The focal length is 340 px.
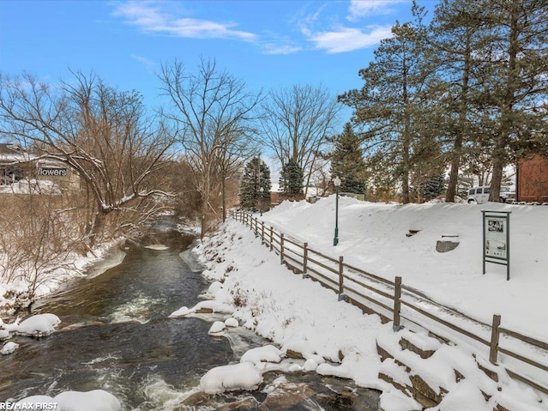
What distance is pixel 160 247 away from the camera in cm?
2505

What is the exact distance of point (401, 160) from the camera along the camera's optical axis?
15.6 metres

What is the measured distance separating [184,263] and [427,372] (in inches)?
645

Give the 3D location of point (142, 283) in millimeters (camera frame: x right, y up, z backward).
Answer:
(-5687, -3382, -14524)

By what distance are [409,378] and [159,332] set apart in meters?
6.55

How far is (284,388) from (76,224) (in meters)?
17.3

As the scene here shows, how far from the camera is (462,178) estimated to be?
138ft

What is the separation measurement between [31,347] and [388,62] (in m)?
19.4

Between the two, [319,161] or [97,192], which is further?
[319,161]

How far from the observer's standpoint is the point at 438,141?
13195mm

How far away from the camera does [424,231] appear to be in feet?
46.5

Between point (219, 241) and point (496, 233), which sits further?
point (219, 241)

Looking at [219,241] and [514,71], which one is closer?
[514,71]

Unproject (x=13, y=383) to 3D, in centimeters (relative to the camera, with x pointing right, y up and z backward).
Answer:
(-496, -338, -638)

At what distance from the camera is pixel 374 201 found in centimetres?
3880

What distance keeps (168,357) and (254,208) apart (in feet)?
116

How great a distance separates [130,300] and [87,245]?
8799 millimetres

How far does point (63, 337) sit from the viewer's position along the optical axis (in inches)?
341

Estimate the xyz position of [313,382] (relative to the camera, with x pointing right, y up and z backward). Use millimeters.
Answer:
(739, -3308, -6278)

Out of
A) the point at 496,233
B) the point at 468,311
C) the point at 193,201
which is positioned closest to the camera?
the point at 468,311

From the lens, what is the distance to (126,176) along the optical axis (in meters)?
27.1

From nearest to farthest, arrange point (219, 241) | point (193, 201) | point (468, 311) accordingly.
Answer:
point (468, 311) < point (219, 241) < point (193, 201)

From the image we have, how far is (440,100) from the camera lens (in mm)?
12961
